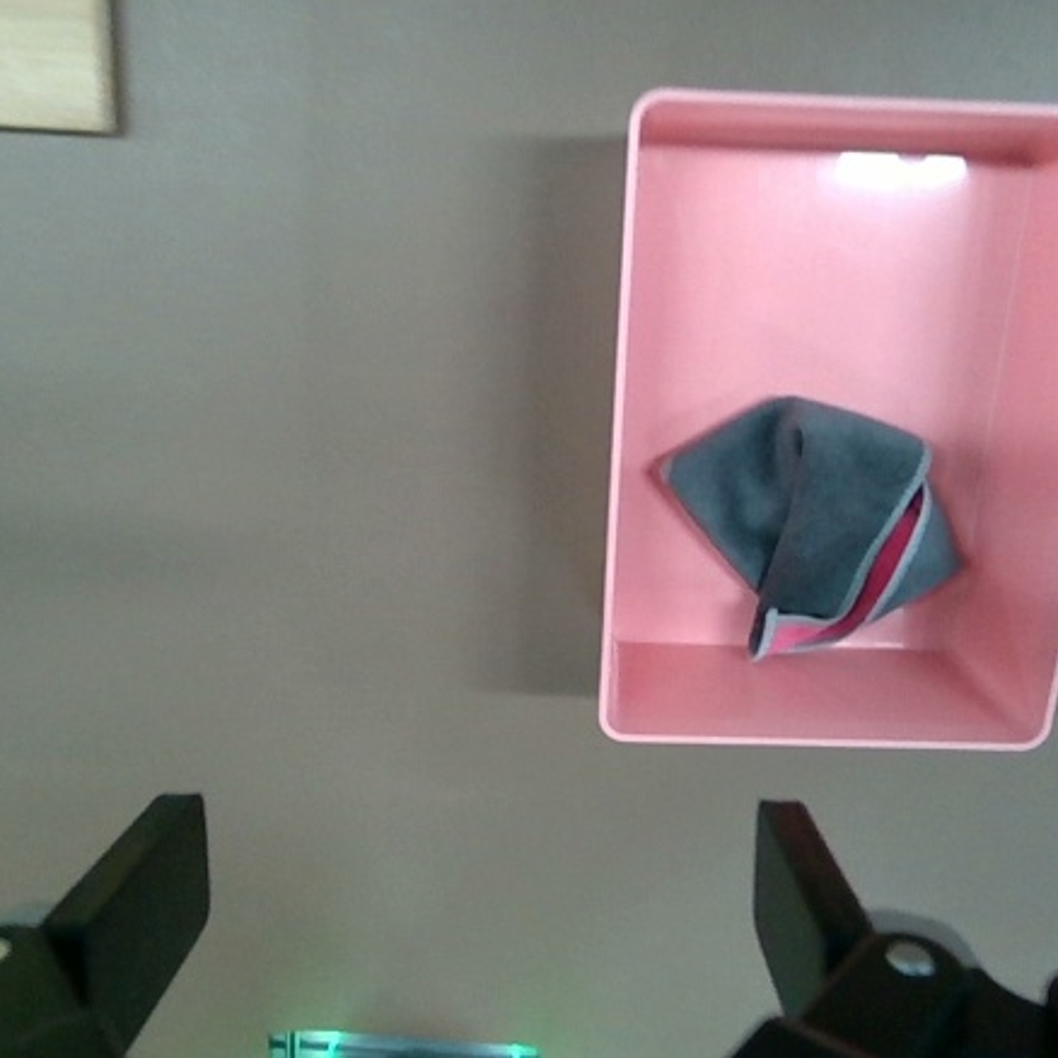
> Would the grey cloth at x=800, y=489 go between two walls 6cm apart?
no
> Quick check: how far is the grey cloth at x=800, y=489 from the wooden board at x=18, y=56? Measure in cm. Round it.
Best guess: 48cm.
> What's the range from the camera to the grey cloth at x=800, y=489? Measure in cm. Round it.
It's roughly 53cm from the lens.
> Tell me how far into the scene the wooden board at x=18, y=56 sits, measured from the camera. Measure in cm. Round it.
Roughly 48cm from the viewpoint.
